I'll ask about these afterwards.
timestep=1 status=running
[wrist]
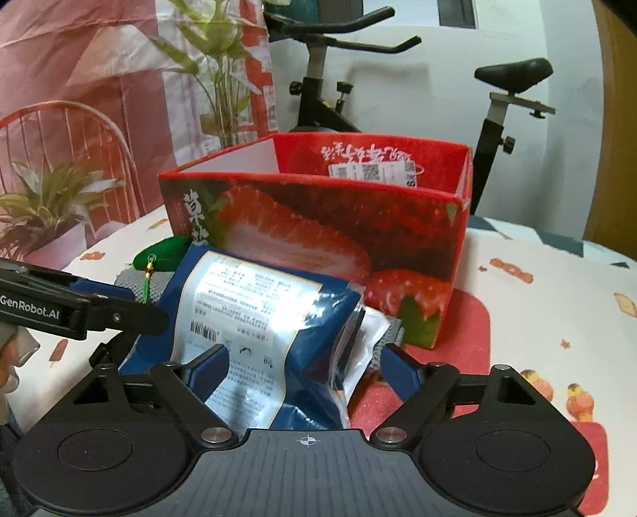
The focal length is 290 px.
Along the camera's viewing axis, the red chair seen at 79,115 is 0.365 metres out.
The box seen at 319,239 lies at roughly 0.221 metres from the camera.
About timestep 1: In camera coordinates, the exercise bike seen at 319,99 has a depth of 0.852 metres.
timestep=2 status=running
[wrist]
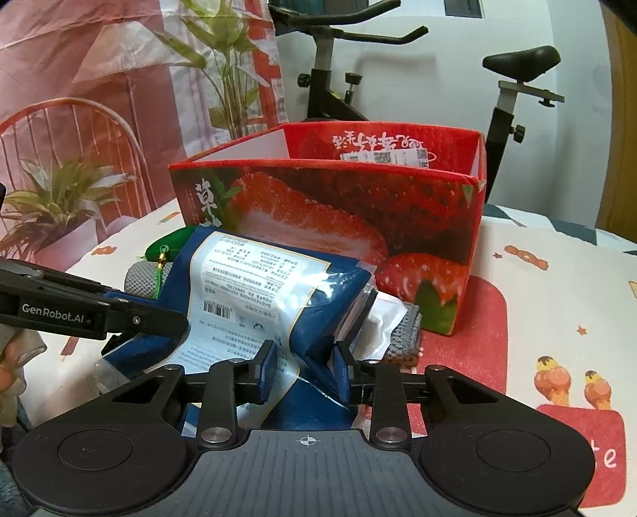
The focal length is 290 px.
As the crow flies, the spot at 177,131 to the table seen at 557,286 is 0.732 metres.
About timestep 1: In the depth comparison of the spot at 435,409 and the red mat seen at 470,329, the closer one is the spot at 435,409.
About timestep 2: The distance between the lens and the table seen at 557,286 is 0.232 metres.
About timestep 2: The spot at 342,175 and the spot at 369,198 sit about 0.024 metres from each other.
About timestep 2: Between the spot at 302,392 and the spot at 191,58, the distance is 0.727 metres.
